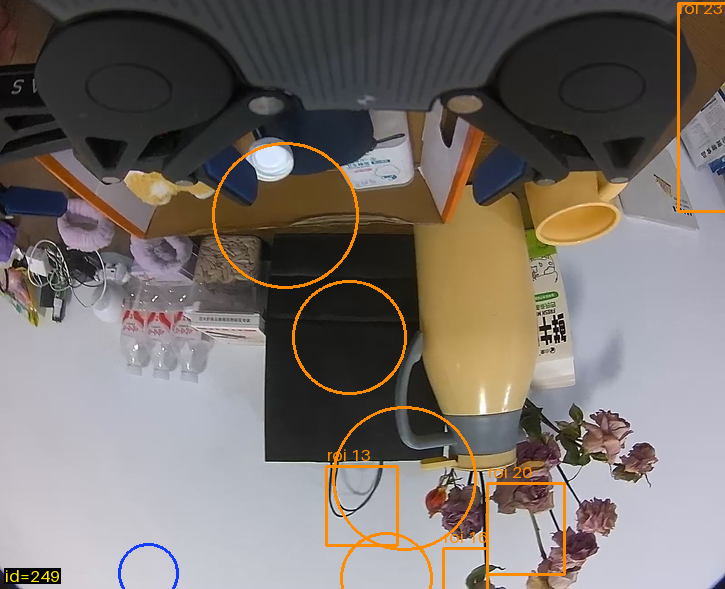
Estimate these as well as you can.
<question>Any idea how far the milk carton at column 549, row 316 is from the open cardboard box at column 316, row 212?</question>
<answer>About 33.2 cm.</answer>
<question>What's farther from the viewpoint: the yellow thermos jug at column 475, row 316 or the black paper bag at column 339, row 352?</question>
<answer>The black paper bag.</answer>
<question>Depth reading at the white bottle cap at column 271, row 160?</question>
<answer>About 19.2 cm.</answer>
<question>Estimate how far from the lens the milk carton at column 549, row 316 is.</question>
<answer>About 41.1 cm.</answer>
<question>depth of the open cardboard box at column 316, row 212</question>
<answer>About 31.4 cm.</answer>
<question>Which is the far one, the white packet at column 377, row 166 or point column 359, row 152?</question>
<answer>The white packet at column 377, row 166.</answer>
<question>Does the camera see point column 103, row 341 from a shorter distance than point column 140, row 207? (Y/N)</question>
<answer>N.</answer>
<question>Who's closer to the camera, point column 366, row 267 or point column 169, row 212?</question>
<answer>Point column 169, row 212.</answer>
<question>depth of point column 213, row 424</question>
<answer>About 51.7 cm.</answer>
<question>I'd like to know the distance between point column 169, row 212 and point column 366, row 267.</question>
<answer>About 27.6 cm.</answer>
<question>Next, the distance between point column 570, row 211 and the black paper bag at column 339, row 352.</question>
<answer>About 34.3 cm.</answer>
